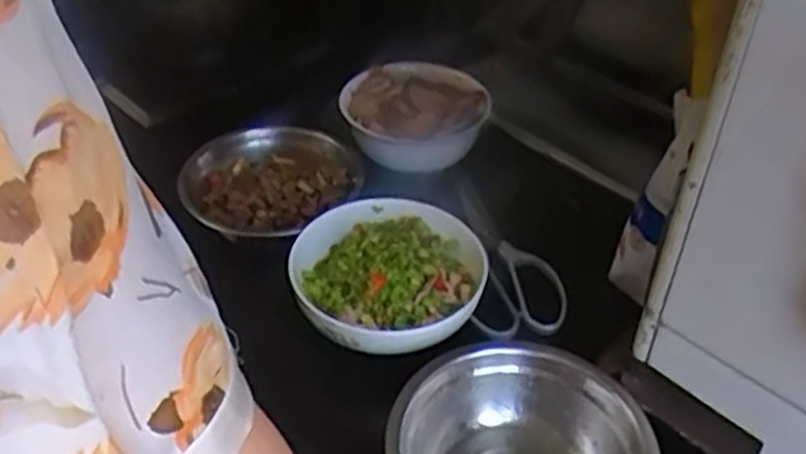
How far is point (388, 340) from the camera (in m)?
0.622
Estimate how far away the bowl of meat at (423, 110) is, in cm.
80.6
